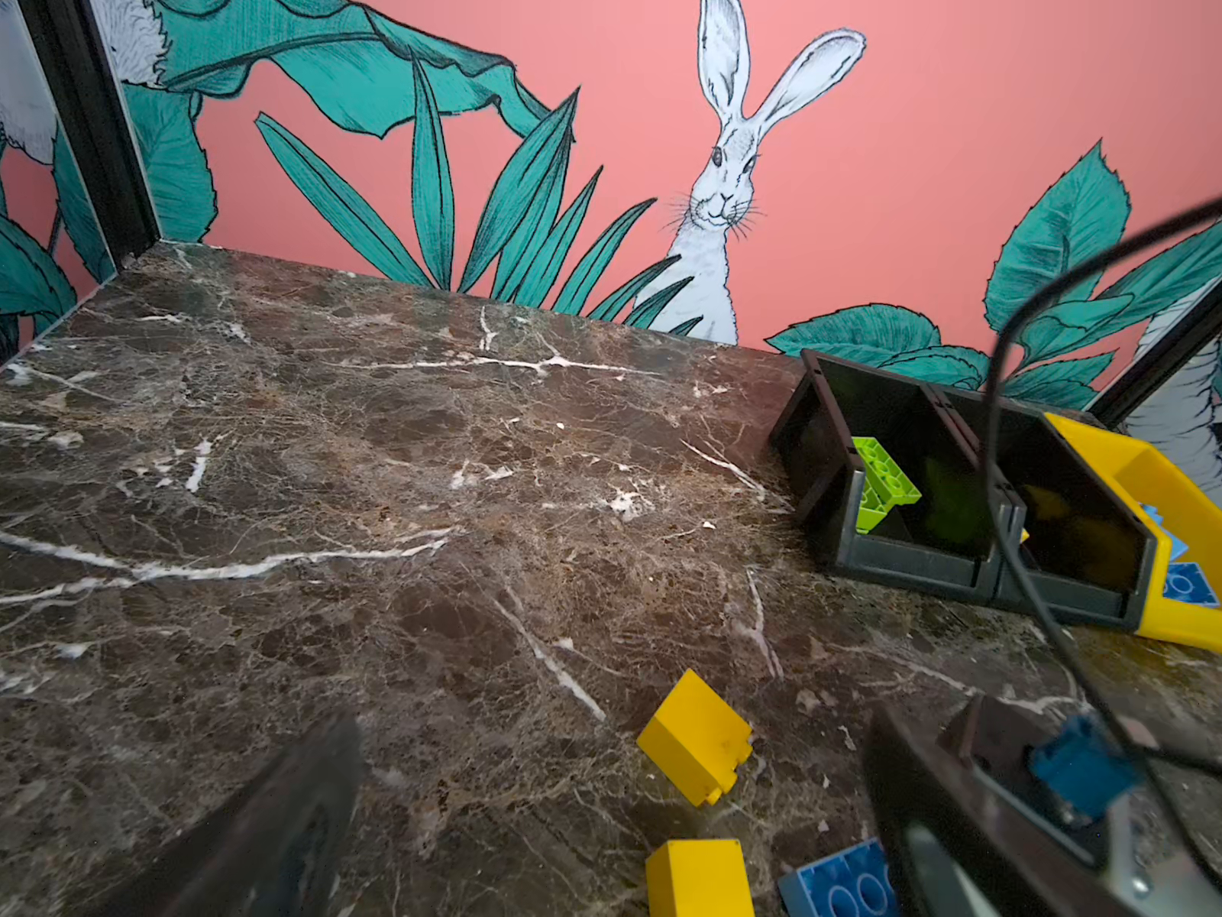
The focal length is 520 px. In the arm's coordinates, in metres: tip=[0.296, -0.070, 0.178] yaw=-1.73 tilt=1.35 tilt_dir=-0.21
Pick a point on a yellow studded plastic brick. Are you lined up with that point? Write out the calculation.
Yellow studded plastic brick: pixel (693, 740)
Going straight down, the gripper lands: below the image
Gap right in the image ~ 0.078 m
Gap up in the image ~ 0.061 m
Image right, in the arm's axes = (cos(yaw), sin(yaw)) = (cos(-1.73), sin(-1.73)) = (-0.159, -0.987)
Image up, in the arm's axes = (-sin(yaw), cos(yaw)) = (0.987, -0.159)
Move = gap right * image right + gap up * image up = 0.078 * (-0.159, -0.987) + 0.061 * (0.987, -0.159) = (0.048, -0.087) m
Goal = tip + move = (0.296, -0.070) + (0.048, -0.087) = (0.344, -0.157) m
Distance to move = sqrt(0.048**2 + (-0.087)**2) = 0.099 m
Lined up (within 0.02 m)? 0.099 >= 0.02, so no
